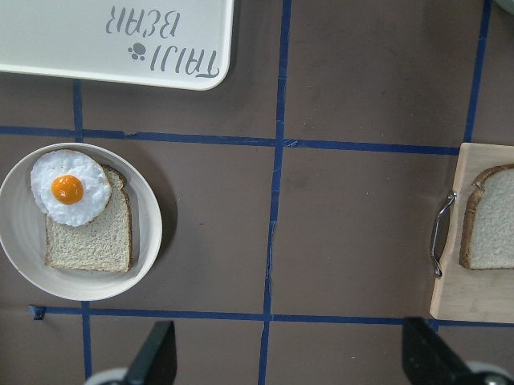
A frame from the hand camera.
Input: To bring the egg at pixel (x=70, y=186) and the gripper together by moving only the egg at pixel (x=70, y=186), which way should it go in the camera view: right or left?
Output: right
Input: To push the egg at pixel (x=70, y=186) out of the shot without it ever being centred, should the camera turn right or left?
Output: right
